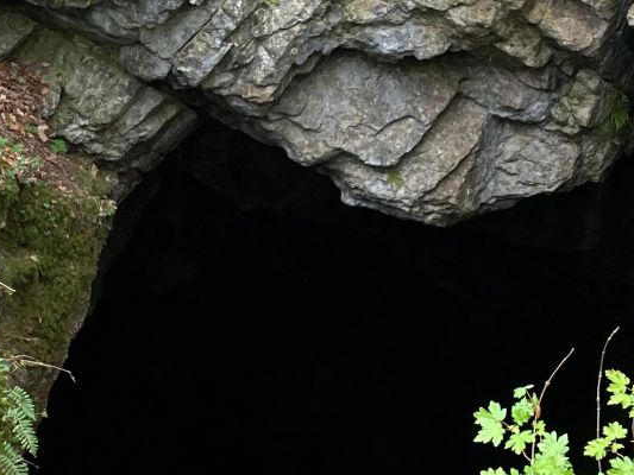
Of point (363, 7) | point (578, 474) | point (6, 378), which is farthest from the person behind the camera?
point (578, 474)

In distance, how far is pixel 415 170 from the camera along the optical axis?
10426 millimetres

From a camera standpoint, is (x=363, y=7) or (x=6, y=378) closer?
(x=6, y=378)

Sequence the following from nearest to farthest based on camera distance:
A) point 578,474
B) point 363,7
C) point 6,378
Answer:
point 6,378 < point 363,7 < point 578,474

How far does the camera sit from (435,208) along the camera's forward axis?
10636 mm

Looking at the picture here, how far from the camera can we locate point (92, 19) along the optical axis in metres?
9.69

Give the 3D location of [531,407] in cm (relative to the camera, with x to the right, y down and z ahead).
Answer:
(58, 46, 311)

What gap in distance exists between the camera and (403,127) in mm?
10284

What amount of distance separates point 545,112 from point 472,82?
687mm

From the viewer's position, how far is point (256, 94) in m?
9.85

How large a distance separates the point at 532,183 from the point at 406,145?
1.28 m

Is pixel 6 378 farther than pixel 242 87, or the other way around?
pixel 242 87

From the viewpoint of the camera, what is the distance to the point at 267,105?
10066mm

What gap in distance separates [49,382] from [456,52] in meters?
4.65

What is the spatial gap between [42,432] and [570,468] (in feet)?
32.7

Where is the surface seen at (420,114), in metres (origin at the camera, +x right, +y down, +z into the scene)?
(0.92, -1.07, 10.26)

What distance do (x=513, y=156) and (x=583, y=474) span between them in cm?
323

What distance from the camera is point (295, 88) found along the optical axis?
10.1 m

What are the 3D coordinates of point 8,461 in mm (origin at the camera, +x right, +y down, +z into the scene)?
(-1283, 952, 5248)

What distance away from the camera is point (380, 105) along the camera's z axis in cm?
1023

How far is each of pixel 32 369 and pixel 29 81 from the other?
3.60 meters

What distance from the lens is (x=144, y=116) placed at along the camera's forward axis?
10.3m

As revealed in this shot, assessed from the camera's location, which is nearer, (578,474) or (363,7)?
(363,7)
